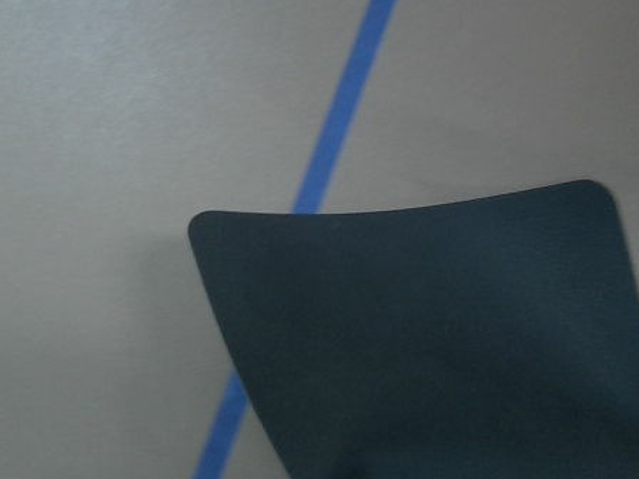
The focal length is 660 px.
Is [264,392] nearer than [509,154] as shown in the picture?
Yes

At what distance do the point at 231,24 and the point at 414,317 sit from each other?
0.137 metres

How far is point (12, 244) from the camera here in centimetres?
25.6

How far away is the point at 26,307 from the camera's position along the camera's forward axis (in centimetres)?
25.4

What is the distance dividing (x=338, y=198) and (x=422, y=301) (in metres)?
0.051

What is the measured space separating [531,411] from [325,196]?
0.353ft

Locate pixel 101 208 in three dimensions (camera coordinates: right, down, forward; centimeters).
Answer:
(-8.6, -1.2, 25.7)

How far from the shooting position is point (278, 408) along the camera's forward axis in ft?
0.767

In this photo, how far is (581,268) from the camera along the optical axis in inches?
10.03

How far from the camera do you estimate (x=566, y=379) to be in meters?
0.243

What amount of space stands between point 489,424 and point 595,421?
1.56 inches

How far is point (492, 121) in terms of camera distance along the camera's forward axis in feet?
0.850

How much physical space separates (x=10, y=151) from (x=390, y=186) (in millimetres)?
153

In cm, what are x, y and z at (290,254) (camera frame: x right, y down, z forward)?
(-1.1, 0.6, 24.6)

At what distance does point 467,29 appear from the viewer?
0.860 ft

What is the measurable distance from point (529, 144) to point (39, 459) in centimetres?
22.5

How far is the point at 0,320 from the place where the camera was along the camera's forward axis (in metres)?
0.254

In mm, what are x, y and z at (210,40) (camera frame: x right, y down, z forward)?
(-44, -81, 264)

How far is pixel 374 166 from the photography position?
25.7cm
